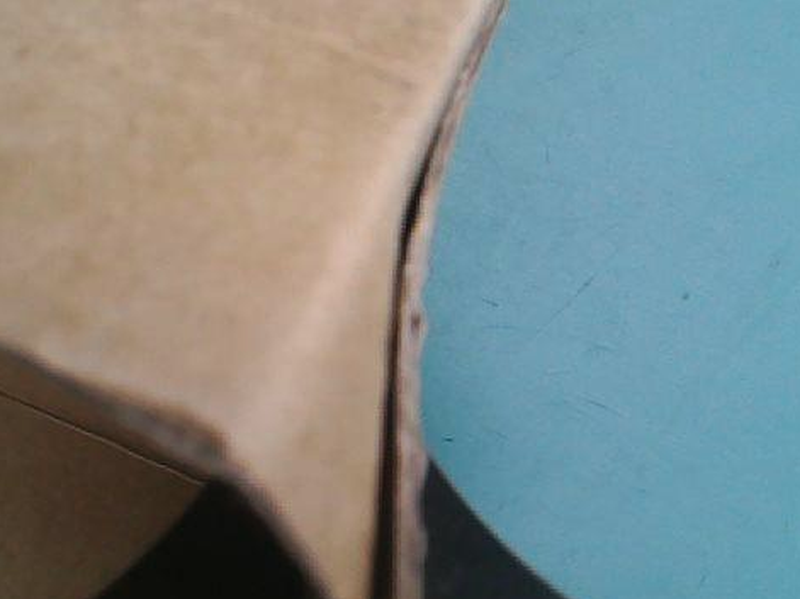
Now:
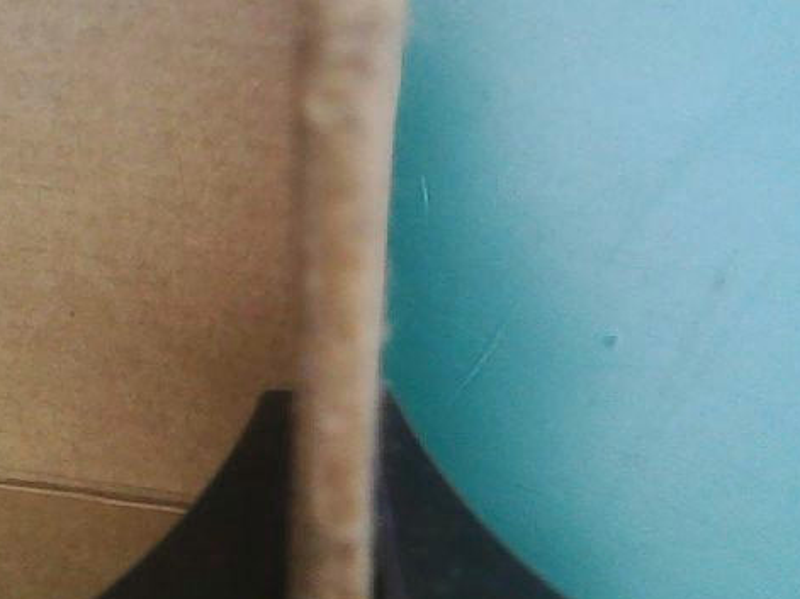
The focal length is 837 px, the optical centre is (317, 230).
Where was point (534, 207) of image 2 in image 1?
[634, 170]
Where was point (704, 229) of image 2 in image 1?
[767, 210]
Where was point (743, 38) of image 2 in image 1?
out of view
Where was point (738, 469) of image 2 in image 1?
[769, 407]
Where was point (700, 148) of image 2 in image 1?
[772, 147]
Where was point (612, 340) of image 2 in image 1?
[682, 287]
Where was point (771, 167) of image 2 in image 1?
out of view
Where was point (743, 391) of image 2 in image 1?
[781, 344]
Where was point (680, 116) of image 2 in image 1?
[760, 119]
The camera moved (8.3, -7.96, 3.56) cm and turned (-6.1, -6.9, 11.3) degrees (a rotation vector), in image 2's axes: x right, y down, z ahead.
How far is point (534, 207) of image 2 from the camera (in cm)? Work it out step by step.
Same point in image 1: (634, 170)
Lens distortion: small
Corrected for the turn = (634, 170) rotated by (6.1, 6.9, -11.3) degrees = (733, -2)
Parallax in y = -2 - 207 = -209 px
Pixels from centre = -2 - 230 = -232 px
Depth = (focal length * move down - pixels from centre * move ahead) / parallax = (837 * (-7.96) - (-232) * 3.56) / (-209) = (-6662.52 - (-825.92)) / (-209) = -5836.6 / (-209) = 27.9 cm
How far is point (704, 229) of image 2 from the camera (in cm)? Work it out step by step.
Same point in image 1: (767, 210)
Lens distortion: small
Corrected for the turn = (767, 210) rotated by (6.1, 6.9, -11.3) degrees = (891, 9)
Parallax in y = 9 - 229 = -220 px
Pixels from centre = 9 - 230 = -221 px
Depth = (focal length * move down - pixels from centre * move ahead) / parallax = (837 * (-7.96) - (-221) * 3.56) / (-220) = (-6662.52 - (-786.76)) / (-220) = -5875.76 / (-220) = 26.7 cm
